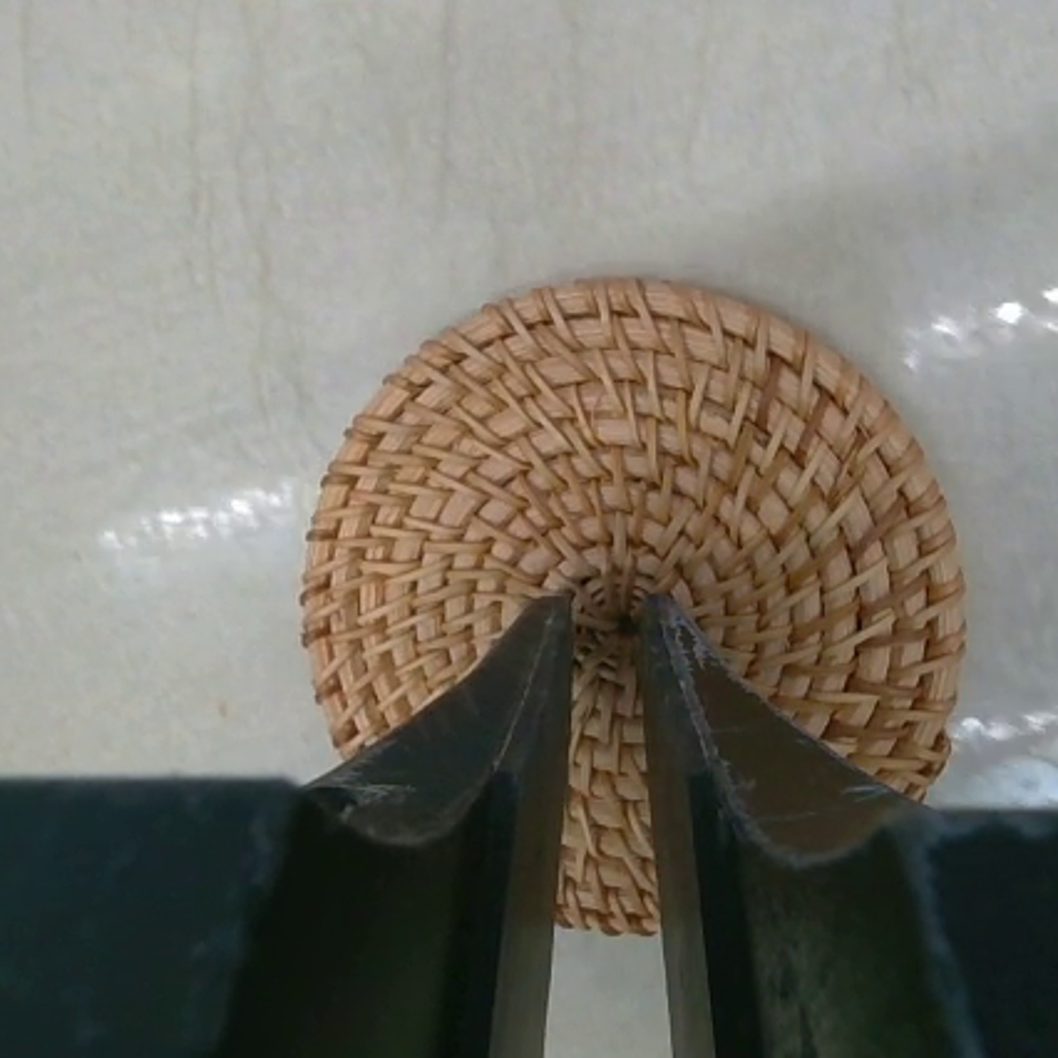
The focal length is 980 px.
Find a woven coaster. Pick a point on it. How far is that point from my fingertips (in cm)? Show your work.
Where the fingertips would meet: at (601, 619), depth ~ 14.9 cm
Woven coaster: at (609, 443), depth ~ 15.1 cm
Forward = object depth - fingertip depth = 15.1 - 14.9 = 0.2 cm
Right of the fingertips ~ 0.1 cm
Down from the fingertips ~ -2.7 cm
Straight-line distance = sqrt(forward**2 + right**2 + down**2) = sqrt(0.2**2 + 0.1**2 + (-2.7)**2) = 2.7 cm
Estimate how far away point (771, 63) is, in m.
0.145
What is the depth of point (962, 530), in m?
0.149
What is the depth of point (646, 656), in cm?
12.1
